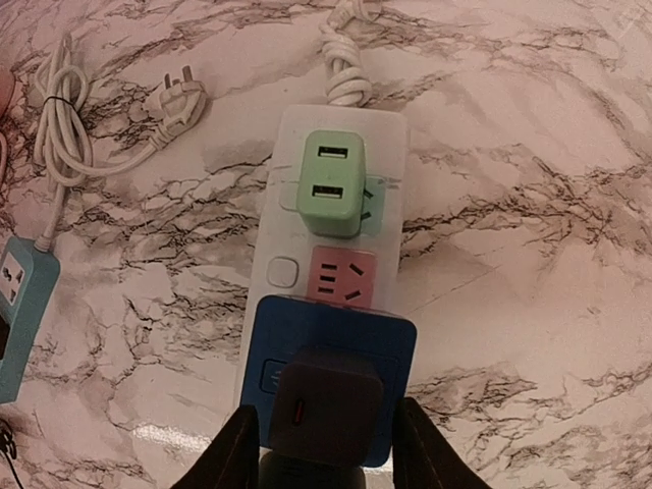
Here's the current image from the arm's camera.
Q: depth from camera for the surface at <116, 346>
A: Maybe 22 cm.
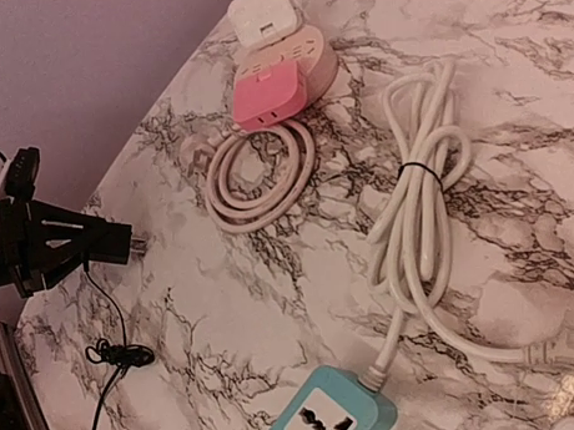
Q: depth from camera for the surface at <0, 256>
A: Maybe 32 cm.
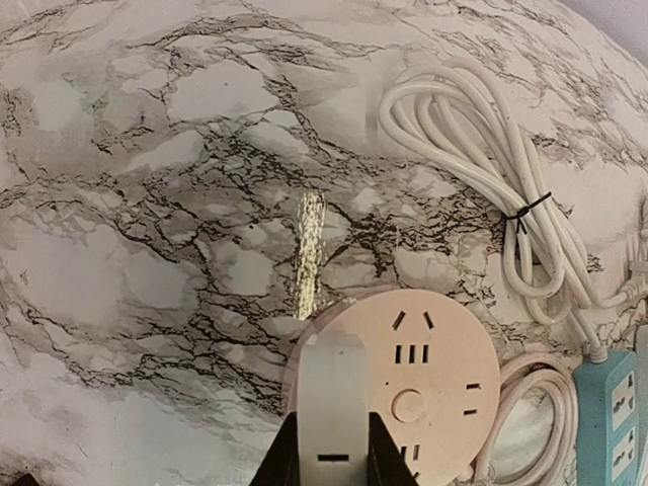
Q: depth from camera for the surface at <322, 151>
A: Maybe 17 cm.
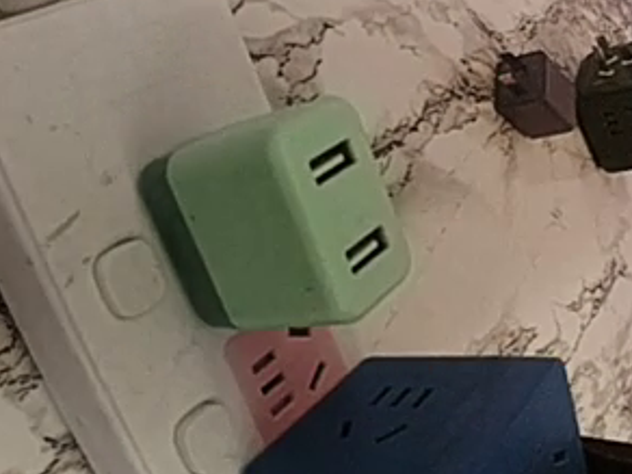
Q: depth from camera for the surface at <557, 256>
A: Maybe 37 cm.
